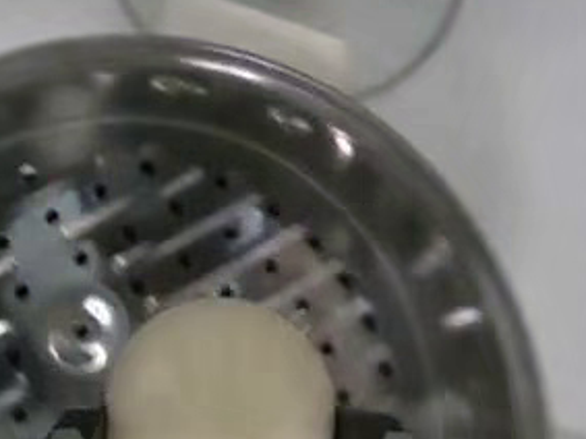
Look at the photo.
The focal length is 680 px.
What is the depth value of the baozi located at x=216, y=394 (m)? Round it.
Close to 0.21 metres.
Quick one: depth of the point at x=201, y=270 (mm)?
306 millimetres from the camera.
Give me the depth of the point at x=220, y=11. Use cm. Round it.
Around 28 centimetres.
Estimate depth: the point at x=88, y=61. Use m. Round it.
0.25 metres or so.
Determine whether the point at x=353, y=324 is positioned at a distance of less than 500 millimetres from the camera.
Yes.
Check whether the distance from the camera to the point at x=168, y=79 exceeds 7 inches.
Yes.
